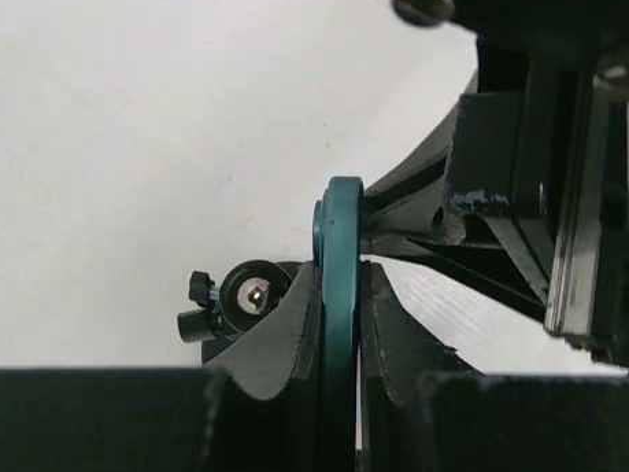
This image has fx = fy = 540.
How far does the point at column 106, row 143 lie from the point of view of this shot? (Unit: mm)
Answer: 411 mm
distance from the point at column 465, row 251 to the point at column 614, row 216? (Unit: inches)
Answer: 3.0 in
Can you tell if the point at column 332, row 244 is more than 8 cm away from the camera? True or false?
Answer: true
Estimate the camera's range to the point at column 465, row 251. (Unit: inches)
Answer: 6.2 in
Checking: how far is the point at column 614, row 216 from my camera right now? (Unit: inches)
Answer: 3.2 in
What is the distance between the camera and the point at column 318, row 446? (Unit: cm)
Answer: 9.3 cm
